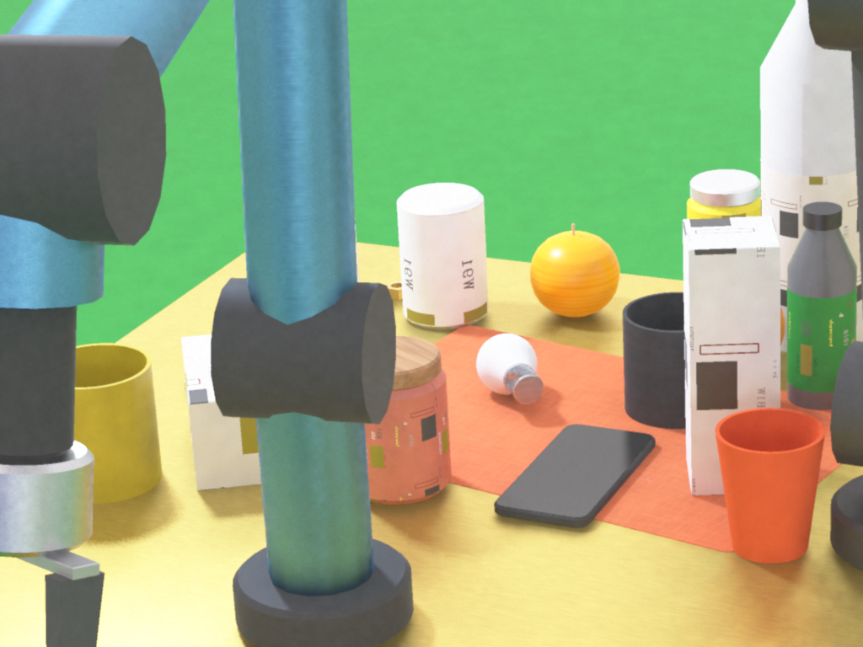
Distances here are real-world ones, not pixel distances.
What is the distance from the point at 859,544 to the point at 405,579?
31.2cm

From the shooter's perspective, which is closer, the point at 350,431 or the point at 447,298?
the point at 350,431

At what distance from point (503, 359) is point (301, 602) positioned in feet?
1.342

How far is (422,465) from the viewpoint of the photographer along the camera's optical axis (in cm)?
188.5

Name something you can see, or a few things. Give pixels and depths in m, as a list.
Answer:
- can [442,255]: 2.178 m
- box [728,332]: 1.836 m

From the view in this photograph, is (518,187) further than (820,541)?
Yes

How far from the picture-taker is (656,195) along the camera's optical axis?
4.468m

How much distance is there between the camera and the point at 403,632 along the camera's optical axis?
67.73 inches

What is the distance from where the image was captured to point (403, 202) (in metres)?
2.187

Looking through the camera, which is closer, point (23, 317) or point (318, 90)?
point (23, 317)

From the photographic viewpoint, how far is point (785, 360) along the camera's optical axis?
2110 mm

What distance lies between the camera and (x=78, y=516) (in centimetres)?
116.3

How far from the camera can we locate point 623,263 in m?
4.175

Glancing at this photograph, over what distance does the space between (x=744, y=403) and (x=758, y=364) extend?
0.032m

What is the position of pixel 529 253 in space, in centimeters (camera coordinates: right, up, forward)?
(16.2, 11.6, 423.9)

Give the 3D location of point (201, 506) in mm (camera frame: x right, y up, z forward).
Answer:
(-171, -136, 1913)

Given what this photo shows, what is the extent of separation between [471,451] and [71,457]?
2.753 ft

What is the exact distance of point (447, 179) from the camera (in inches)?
181.42
